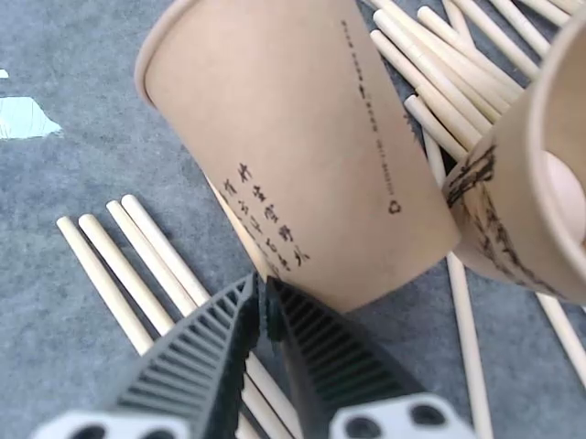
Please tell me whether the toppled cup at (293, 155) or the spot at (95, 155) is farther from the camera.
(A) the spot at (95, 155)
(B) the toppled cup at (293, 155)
A
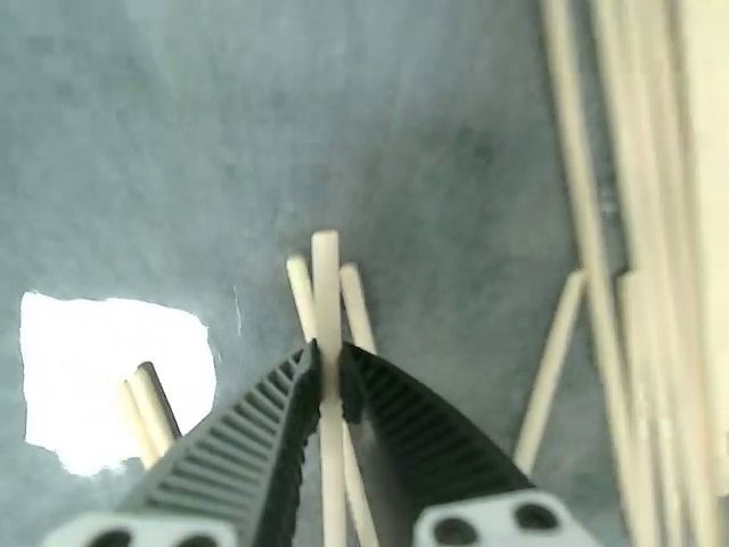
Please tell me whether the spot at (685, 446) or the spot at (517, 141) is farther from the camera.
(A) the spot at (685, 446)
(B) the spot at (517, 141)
A
